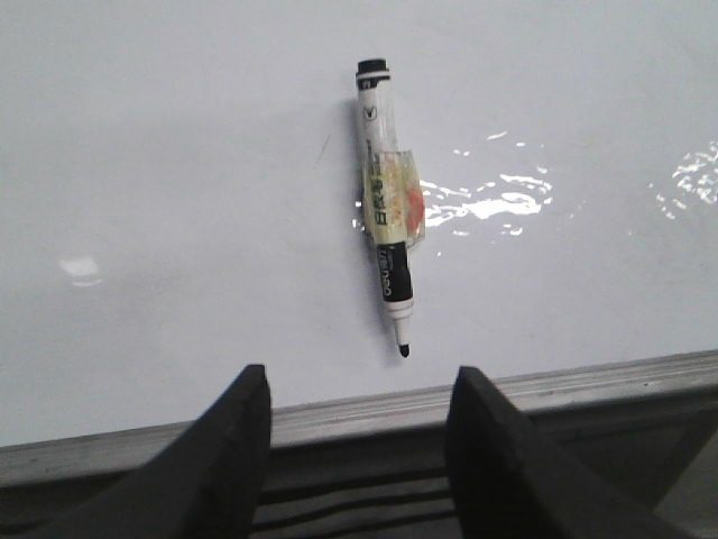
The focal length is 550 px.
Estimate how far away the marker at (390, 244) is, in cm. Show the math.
Physical size ≈ 13.6 cm
Edge pixels: (370, 59), (403, 356)
Size in pixels = √((403 - 370)² + (356 - 59)²) = 299 px
Distance = focal length · physical size / size in pixels = 550 · 13.6 / 299 = 25.0 cm
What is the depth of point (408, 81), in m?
0.266
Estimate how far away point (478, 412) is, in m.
0.093
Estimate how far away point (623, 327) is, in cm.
28.7
